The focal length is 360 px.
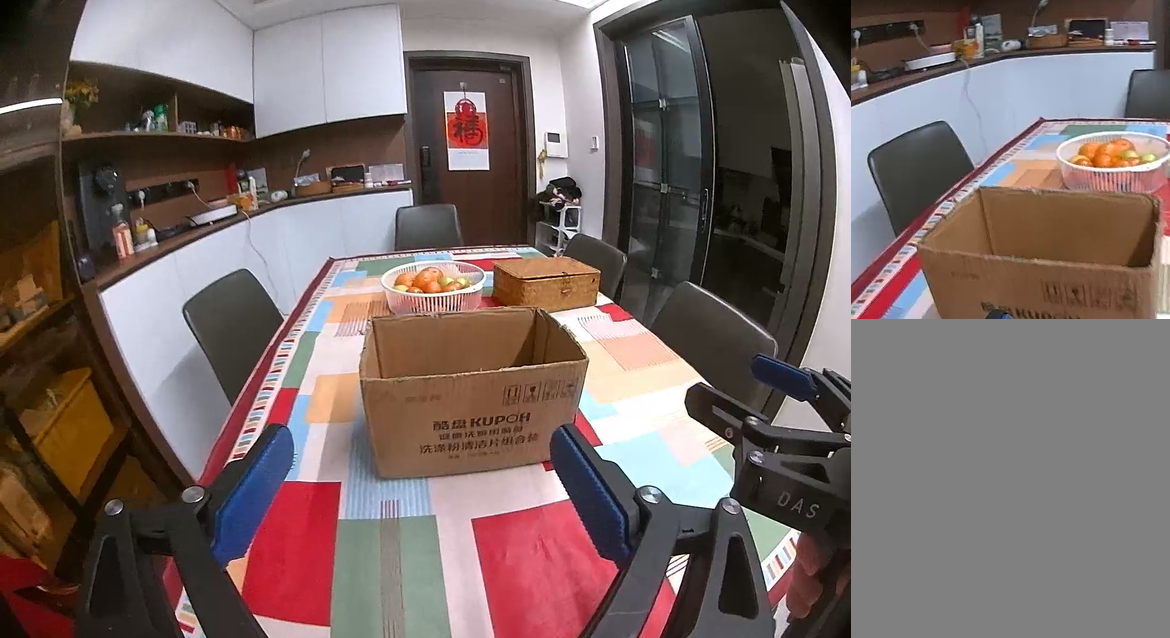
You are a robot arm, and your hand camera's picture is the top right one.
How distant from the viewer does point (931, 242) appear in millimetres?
373

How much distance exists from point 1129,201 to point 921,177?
822mm

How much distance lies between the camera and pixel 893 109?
137.9cm

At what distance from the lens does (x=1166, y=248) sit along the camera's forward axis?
511 millimetres

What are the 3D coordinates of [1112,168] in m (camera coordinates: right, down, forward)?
(0.192, 0.016, 0.664)

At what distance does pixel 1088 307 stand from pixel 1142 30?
2.214 meters

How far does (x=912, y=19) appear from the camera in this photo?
2013mm

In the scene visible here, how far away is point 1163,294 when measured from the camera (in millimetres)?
419

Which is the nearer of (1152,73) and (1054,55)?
(1152,73)

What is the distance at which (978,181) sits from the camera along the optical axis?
2.891 ft

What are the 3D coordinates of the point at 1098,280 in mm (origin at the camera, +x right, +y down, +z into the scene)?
(67, 96, 268)

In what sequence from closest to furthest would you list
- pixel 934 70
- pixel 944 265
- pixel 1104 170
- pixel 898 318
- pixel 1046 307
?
pixel 1046 307, pixel 944 265, pixel 898 318, pixel 1104 170, pixel 934 70

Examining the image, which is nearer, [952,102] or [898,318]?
[898,318]

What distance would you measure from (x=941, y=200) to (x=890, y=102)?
68.8 centimetres

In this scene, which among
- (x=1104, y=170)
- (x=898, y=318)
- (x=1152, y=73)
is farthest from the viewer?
(x=1152, y=73)

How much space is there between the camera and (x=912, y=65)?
5.373ft

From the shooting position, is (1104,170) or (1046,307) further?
(1104,170)

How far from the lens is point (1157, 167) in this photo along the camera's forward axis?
2.146 feet

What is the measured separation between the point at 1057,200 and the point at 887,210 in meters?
0.705

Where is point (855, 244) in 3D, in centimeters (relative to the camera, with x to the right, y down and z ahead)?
(-57.0, 26.6, 118.6)

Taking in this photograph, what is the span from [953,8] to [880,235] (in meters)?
1.697

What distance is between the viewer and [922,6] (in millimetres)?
2074

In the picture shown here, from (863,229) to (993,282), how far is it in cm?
105.5
